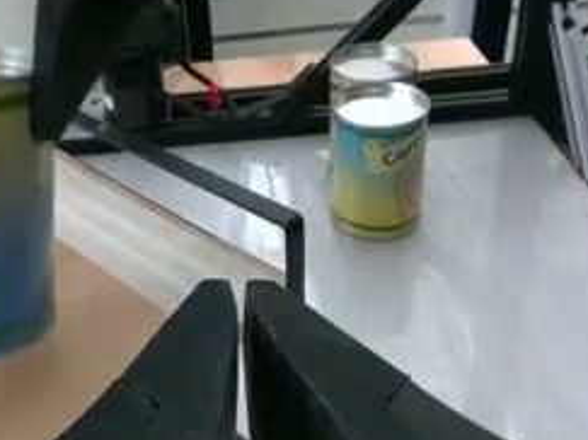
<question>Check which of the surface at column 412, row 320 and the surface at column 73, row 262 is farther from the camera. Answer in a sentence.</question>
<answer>When the surface at column 412, row 320 and the surface at column 73, row 262 are compared by camera distance, the farther is the surface at column 412, row 320.</answer>
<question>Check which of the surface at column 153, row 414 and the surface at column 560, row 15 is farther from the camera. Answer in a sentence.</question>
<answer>When the surface at column 153, row 414 and the surface at column 560, row 15 are compared by camera distance, the farther is the surface at column 560, row 15.</answer>
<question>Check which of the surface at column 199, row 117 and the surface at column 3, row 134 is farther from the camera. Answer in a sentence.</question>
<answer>When the surface at column 199, row 117 and the surface at column 3, row 134 are compared by camera distance, the farther is the surface at column 199, row 117.</answer>
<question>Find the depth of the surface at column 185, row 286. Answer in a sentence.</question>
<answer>The surface at column 185, row 286 lies at roughly 13.2 inches from the camera.</answer>
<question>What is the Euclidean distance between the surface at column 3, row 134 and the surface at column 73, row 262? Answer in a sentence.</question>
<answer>distance from the surface at column 3, row 134 to the surface at column 73, row 262 is roughly 4.9 inches</answer>
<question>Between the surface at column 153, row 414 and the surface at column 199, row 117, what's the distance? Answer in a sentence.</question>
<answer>The distance separating the surface at column 153, row 414 and the surface at column 199, row 117 is roughly 26.2 inches.</answer>
